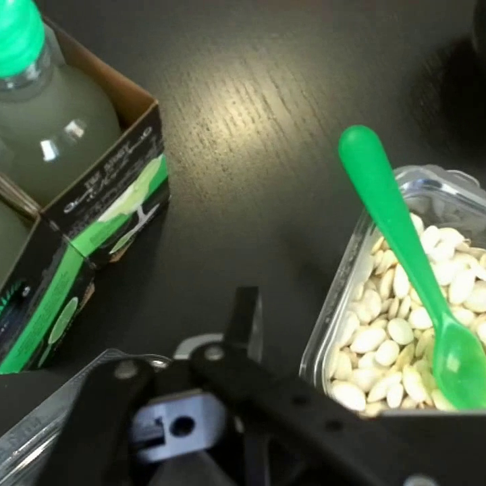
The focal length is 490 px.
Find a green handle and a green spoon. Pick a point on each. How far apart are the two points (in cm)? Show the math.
Green handle: at (364, 163), depth ~ 22.1 cm
Green spoon: at (460, 365), depth ~ 24.6 cm
Offset in the image plane ~ 10.9 cm
Depth offset = 24.6 - 22.1 = 2.5 cm
Total distance = sqrt(offset in the image plane**2 + depth offset**2) = sqrt(10.9**2 + 2.5**2) = 11.2 cm
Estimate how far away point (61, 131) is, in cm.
16.3
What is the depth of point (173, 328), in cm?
27.0
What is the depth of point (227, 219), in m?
0.29
